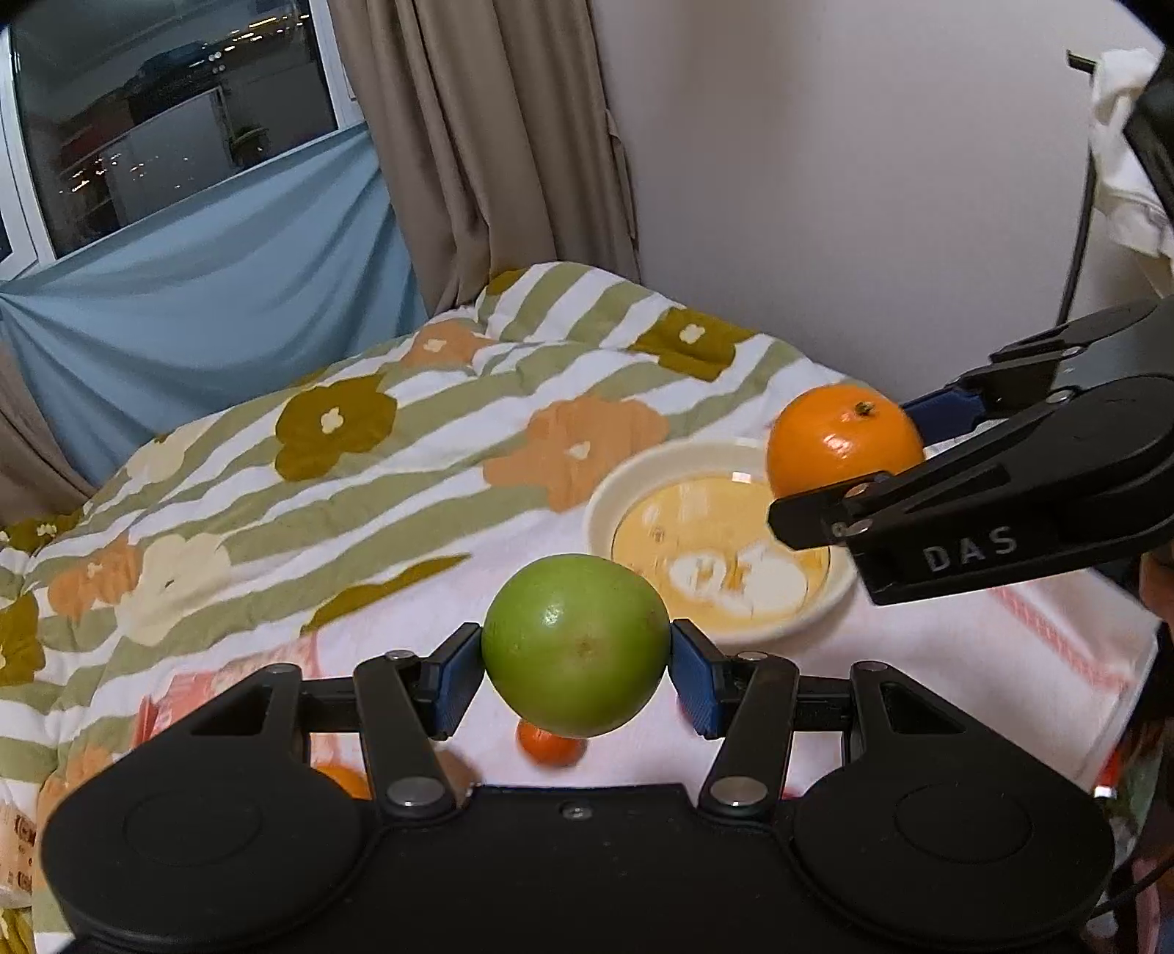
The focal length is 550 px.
Input: If the orange at (837, 432) slides left in the image, does the sideways gap between it and the green apple get smaller?
Output: yes
Input: Always grabbing the leftmost remaining item in view, which of the orange at (837, 432) or the green apple gets picked second?
Output: the orange
Input: Starting a slow downward pan at the top of the picture, which would a viewer see before the other: the green apple or the orange at (837, 432)?
Output: the orange
